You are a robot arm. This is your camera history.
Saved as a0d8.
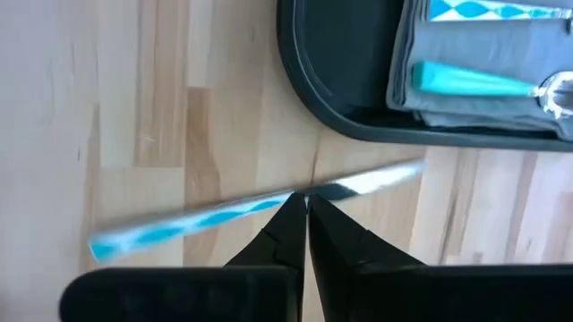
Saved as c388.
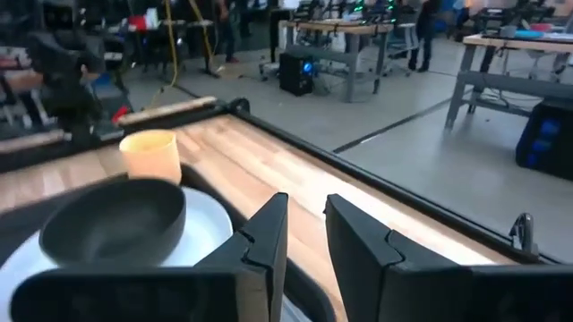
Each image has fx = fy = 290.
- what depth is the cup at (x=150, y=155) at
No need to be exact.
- 44 centimetres.
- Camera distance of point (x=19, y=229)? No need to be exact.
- 43 centimetres.
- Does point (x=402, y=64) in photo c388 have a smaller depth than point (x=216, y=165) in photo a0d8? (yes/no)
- No.
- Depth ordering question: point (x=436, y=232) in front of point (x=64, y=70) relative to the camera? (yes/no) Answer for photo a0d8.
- No.
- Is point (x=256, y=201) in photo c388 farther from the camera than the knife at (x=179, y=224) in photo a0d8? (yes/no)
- Yes.
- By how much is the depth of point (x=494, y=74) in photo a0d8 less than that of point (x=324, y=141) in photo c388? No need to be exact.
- 251 centimetres.
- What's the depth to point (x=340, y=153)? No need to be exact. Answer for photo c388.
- 257 centimetres.
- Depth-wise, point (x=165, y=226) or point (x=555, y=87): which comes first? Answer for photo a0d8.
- Point (x=165, y=226).
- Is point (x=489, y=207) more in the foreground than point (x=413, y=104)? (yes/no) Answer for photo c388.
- Yes.
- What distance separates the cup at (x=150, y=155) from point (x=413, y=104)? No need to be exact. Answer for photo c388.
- 376 centimetres.
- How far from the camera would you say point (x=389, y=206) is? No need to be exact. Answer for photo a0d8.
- 24 centimetres.
